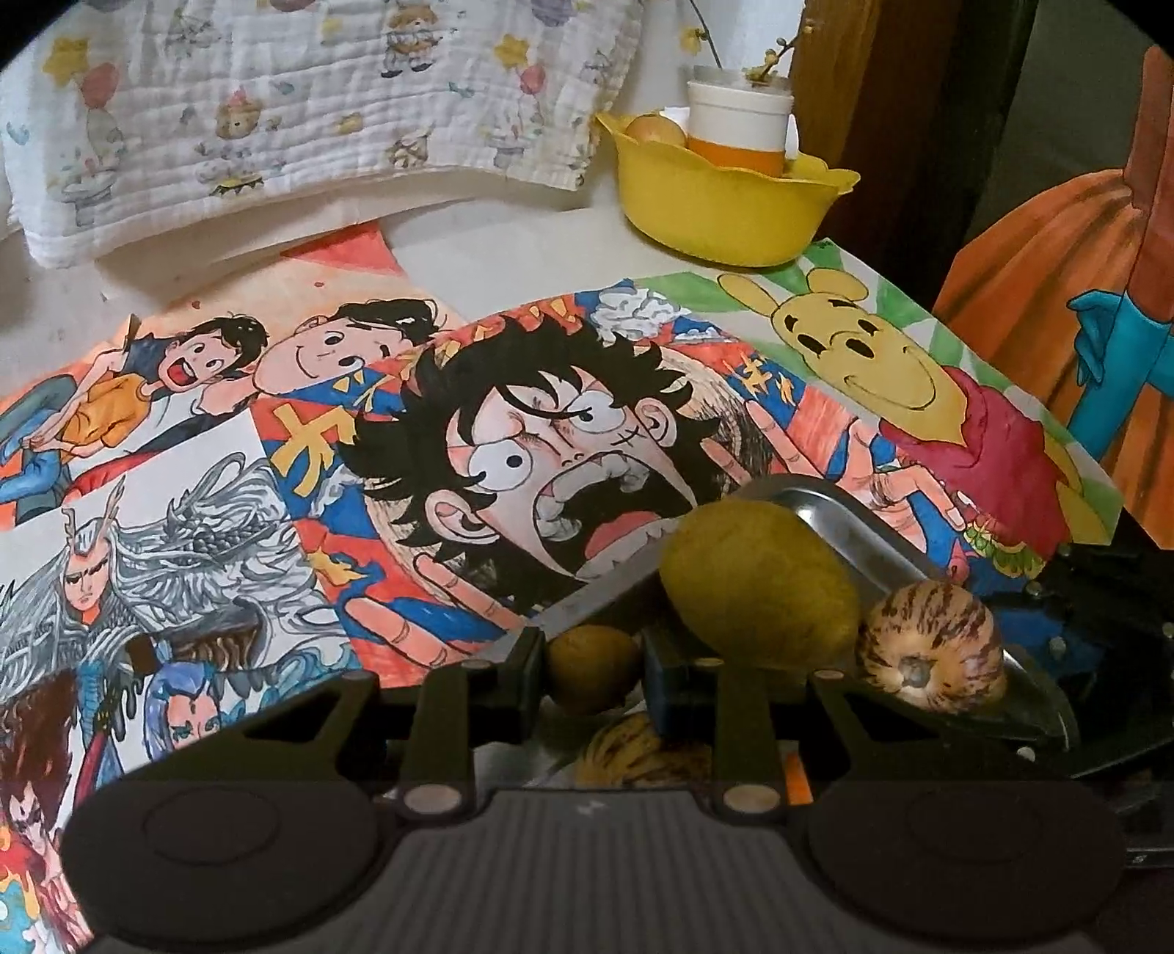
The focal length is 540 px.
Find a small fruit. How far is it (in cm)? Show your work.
Position in the image: (593, 664)
Opposite edges: (591, 625), (597, 712)
Size in pixels = √((597 − 591)² + (712 − 625)²) = 87 px
Actual size ≈ 2.3 cm
Depth = focal length × actual size / size in pixels = 540 × 2.3 / 87 = 14.3 cm
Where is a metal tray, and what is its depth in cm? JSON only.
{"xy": [882, 561], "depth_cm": 21.6}
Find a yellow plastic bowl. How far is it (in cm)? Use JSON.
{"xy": [727, 216], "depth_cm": 34.9}
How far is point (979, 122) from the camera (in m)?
0.39
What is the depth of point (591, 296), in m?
0.35
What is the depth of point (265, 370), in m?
0.27
